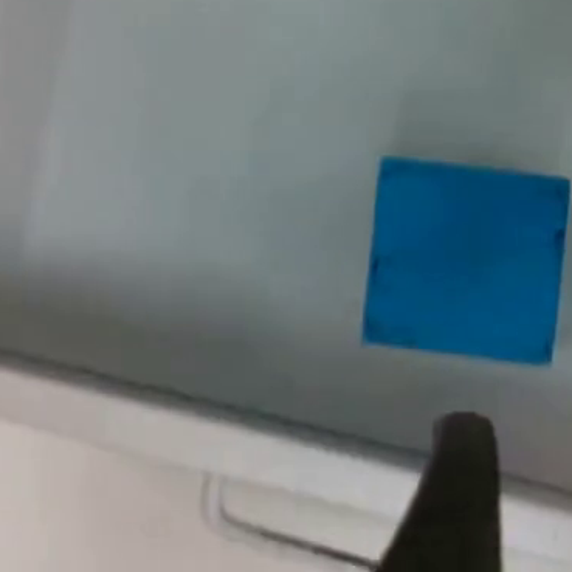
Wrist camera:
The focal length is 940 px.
> How wide is the blue block where the fingers would close on it, in m? Leave out the unit.
0.051
> i need the depth for the blue block
Measure in m. Leave out the unit.
0.250
